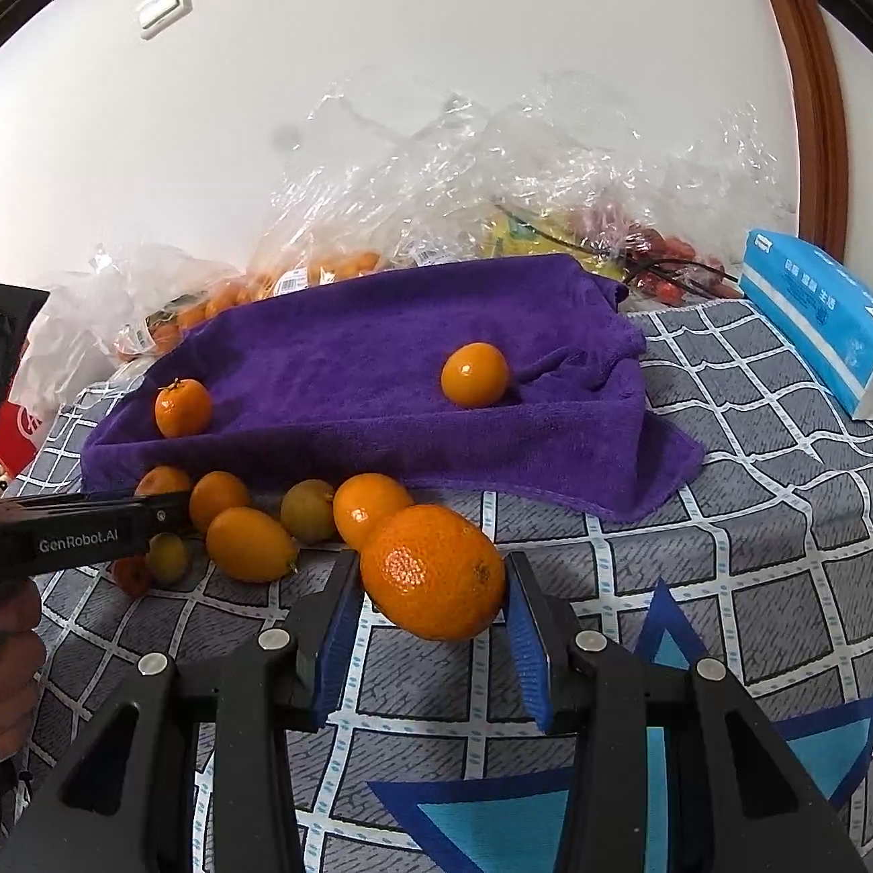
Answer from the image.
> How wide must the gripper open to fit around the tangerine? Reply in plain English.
Roughly 4.2 cm.
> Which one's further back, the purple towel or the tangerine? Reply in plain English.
The purple towel is more distant.
